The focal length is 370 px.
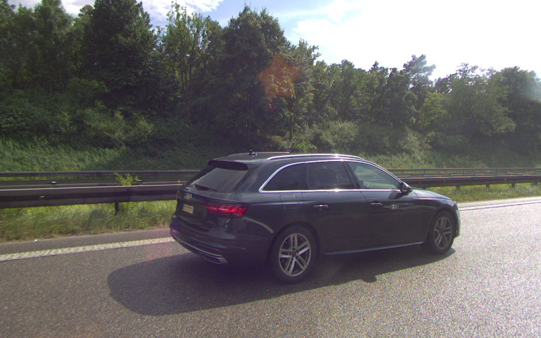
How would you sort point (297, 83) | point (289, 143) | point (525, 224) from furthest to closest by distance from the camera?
point (289, 143) > point (297, 83) > point (525, 224)

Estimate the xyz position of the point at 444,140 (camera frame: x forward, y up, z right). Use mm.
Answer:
(60664, 4413, 26782)

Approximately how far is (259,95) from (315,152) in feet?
39.9

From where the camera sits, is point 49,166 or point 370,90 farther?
point 370,90

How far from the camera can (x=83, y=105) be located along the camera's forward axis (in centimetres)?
3319

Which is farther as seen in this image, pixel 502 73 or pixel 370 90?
pixel 502 73

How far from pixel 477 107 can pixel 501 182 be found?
5367 cm

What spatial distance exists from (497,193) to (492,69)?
70.5 metres

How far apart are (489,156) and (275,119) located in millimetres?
44823

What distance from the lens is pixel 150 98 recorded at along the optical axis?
3885 cm

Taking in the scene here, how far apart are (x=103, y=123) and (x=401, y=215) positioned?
96.4ft

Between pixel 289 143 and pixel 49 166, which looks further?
pixel 289 143

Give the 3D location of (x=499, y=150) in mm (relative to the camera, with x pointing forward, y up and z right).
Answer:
(71615, 3446, 41075)

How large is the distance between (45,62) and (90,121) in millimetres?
10669

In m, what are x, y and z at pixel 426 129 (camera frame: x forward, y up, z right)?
(61.23, 6.14, 24.43)

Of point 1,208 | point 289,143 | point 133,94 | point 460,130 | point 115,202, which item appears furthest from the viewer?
point 460,130

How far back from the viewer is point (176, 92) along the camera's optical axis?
46352 millimetres

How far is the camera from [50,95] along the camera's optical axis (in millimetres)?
33393

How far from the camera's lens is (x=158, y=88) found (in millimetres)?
38967

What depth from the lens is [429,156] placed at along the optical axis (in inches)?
2110

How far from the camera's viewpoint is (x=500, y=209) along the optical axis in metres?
10.5

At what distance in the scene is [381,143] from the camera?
167ft

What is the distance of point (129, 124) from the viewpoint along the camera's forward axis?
1316 inches
